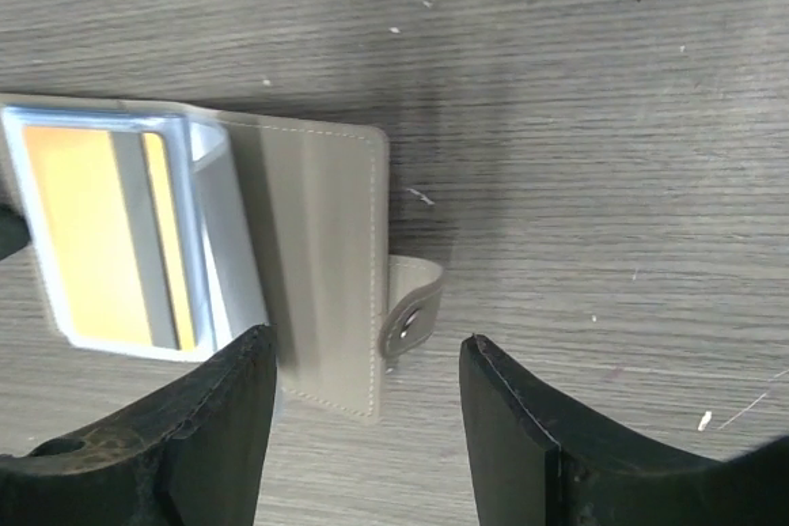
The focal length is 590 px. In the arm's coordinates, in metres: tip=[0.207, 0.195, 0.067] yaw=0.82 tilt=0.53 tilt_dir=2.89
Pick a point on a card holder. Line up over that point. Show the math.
Card holder: at (352, 298)
Spot straight below the gripper: (418, 261)
Error right in the image: about -0.023 m
Error up in the image: about -0.015 m
Image right, in the arm's axes = (cos(yaw), sin(yaw)) = (cos(0.82), sin(0.82)) = (0.682, 0.731)
Image up, in the arm's axes = (-sin(yaw), cos(yaw)) = (-0.731, 0.682)
Move = error right * image right + error up * image up = -0.023 * (0.682, 0.731) + (-0.015) * (-0.731, 0.682) = (-0.005, -0.027) m
Goal = tip + move = (0.207, 0.195) + (-0.005, -0.027) = (0.202, 0.168) m
Length of the move = sqrt((-0.005)^2 + (-0.027)^2) = 0.027 m
Lined up to begin with (within 0.02 m)? 0.027 >= 0.02, so no
